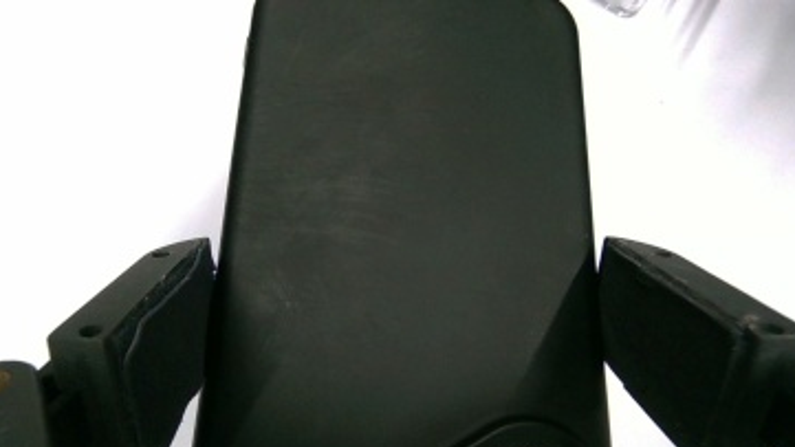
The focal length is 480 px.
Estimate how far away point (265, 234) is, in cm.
8.8
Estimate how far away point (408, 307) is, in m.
0.085
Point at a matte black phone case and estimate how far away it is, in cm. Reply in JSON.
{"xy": [404, 353], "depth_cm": 8.3}
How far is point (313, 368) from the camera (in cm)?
8.1
